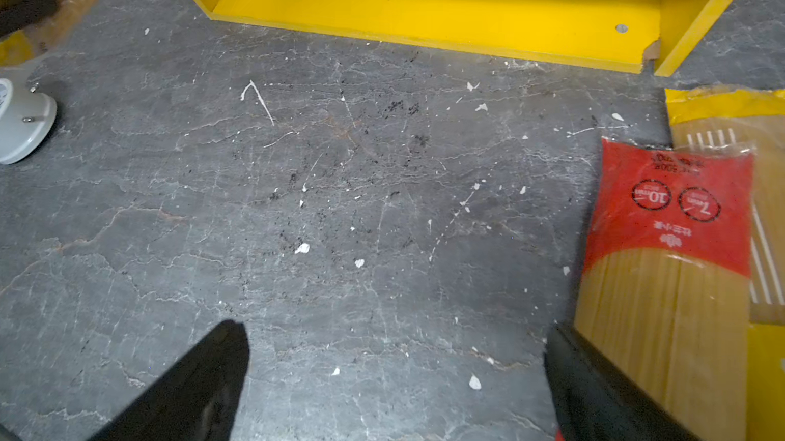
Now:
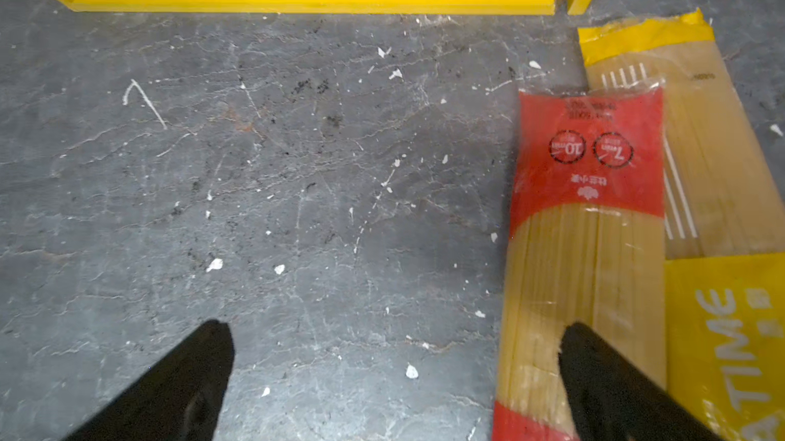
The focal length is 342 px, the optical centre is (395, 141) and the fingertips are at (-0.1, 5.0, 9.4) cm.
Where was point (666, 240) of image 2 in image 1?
[751, 302]
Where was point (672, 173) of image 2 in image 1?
[760, 238]
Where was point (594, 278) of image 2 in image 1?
[673, 322]
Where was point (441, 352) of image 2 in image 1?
[505, 370]
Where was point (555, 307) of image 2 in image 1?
[630, 345]
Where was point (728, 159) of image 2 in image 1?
out of view
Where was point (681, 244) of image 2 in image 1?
[767, 310]
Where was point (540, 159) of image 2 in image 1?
[622, 203]
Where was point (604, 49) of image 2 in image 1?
[692, 111]
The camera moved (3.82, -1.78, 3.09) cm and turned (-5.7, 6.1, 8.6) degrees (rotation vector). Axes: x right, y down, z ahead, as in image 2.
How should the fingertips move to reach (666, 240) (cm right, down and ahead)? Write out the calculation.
In image 1: (751, 302)
Lens distortion: small, but non-square pixels can throw off triangulation
Depth ≈ 20.3 cm
Right of the camera ≈ 16.2 cm
Down from the camera ≈ 5.5 cm
From the fingertips = (right, down, depth) - fingertips = (16.2, 5.5, 20.3) - (-0.1, 5.0, 9.4) = (16.3, 0.5, 10.9) cm
Between the fingers? no
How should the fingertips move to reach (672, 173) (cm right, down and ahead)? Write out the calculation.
In image 1: (760, 238)
Lens distortion: small, but non-square pixels can throw off triangulation
Depth ≈ 20.9 cm
Right of the camera = (x - centre x) · depth / focal length = (672 - 395) · 20.9 / 342 = 16.9 cm
Down from the camera = (y - centre y) · depth / focal length = (173 - 141) · 20.9 / 342 = 2.0 cm
From the fingertips = (right, down, depth) - fingertips = (16.9, 2.0, 20.9) - (-0.1, 5.0, 9.4) = (17.0, -3.0, 11.5) cm
Between the fingers? no
